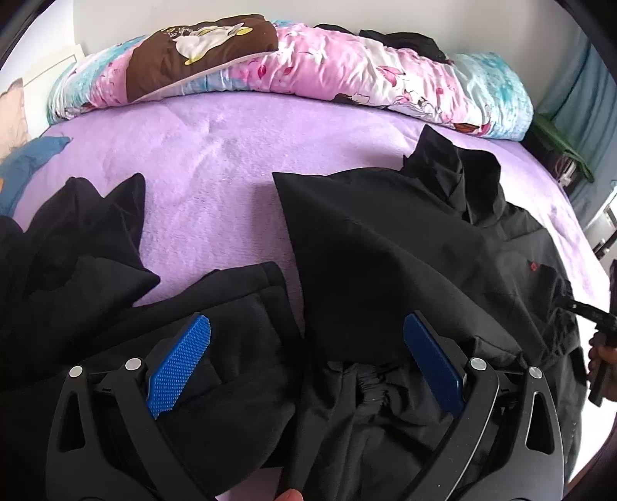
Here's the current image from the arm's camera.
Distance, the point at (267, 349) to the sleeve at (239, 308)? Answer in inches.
1.4 in
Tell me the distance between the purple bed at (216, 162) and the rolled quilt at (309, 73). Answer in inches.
13.3 in
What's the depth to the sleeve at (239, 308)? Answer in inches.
6.5 in
